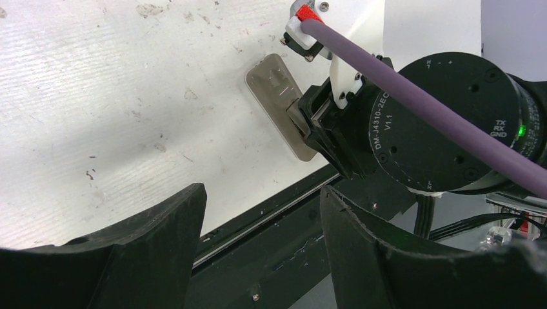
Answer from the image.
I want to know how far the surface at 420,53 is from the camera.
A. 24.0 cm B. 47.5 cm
B.
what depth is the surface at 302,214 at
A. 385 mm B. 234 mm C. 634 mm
A.
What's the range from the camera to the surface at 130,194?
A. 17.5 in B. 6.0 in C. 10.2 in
C.
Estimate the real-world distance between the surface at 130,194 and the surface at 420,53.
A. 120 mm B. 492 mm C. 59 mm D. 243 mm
B.
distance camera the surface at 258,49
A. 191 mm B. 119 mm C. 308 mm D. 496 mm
C.
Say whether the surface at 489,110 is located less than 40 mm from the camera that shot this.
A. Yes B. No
B.
